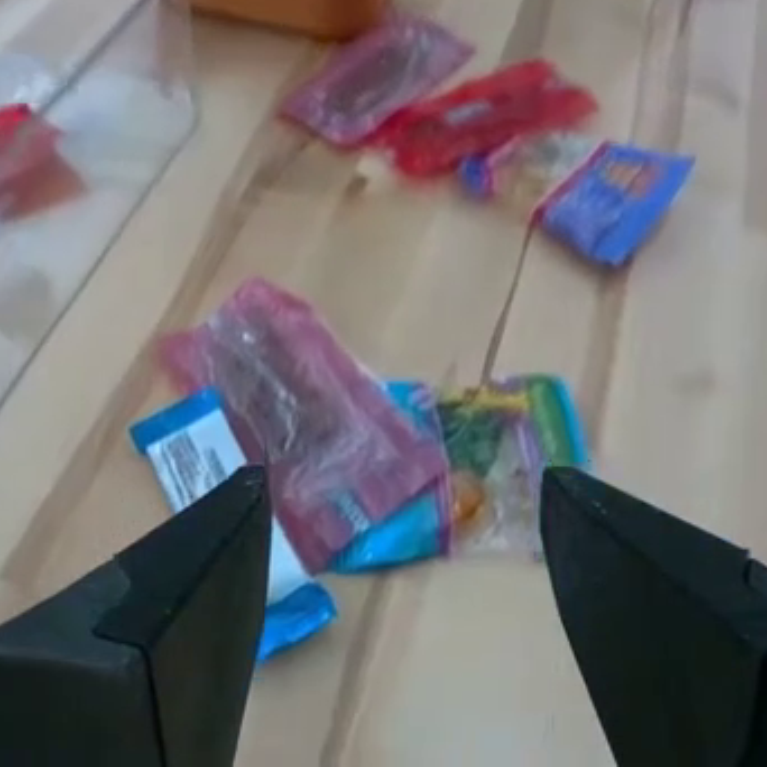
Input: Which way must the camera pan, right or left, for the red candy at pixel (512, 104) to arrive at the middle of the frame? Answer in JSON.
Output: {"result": "right"}
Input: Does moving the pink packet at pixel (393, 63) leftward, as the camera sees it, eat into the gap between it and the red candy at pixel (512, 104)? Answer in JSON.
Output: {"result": "no"}
